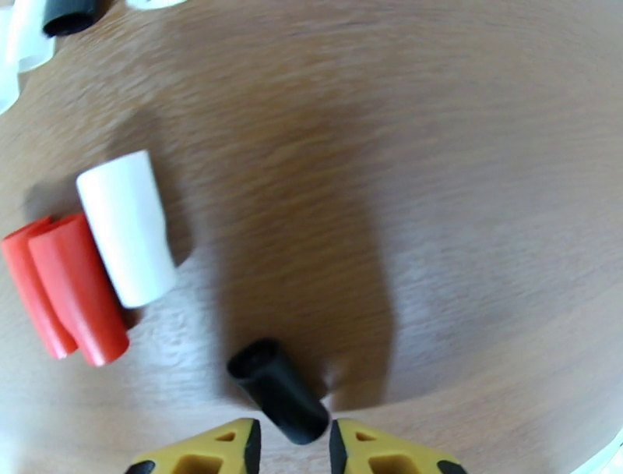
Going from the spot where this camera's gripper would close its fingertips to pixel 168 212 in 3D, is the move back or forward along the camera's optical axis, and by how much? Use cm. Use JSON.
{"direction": "back", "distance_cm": 1.7}

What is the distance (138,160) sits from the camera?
0.197ft

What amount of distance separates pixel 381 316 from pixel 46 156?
10.3cm

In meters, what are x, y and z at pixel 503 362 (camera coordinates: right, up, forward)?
(0.070, -0.035, 0.094)

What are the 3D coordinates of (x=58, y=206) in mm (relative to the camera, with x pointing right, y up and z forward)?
(-68, 15, 71)

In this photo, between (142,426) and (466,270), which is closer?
(466,270)

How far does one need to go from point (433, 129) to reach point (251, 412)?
3.87 inches

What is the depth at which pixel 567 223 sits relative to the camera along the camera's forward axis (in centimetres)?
7.4

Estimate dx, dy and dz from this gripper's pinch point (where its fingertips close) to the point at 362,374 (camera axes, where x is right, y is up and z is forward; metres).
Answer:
(0.015, 0.015, 0.003)

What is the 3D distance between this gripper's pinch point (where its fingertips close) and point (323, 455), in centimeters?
3.4

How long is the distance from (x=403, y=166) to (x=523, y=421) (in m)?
0.13

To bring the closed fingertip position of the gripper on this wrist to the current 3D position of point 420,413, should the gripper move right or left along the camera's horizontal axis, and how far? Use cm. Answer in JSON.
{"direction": "right", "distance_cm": 3.9}

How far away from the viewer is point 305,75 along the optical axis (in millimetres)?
61

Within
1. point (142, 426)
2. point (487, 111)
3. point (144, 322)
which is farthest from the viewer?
point (142, 426)

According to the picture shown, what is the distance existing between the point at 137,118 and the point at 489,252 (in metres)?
0.10

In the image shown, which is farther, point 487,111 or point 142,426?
point 142,426

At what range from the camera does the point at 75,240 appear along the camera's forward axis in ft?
0.21

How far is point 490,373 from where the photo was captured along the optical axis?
3.78 inches

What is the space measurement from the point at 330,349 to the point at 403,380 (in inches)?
1.09

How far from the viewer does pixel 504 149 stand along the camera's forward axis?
2.61 inches

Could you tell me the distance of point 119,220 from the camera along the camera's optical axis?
0.06 meters

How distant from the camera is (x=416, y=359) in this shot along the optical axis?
0.09 m

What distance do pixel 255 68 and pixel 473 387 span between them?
11.7 cm

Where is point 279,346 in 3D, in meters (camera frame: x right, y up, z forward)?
(-0.006, -0.022, 0.084)

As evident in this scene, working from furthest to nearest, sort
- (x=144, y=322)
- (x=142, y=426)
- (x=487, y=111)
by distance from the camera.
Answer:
(x=142, y=426) → (x=144, y=322) → (x=487, y=111)

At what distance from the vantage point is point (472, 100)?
0.203 feet
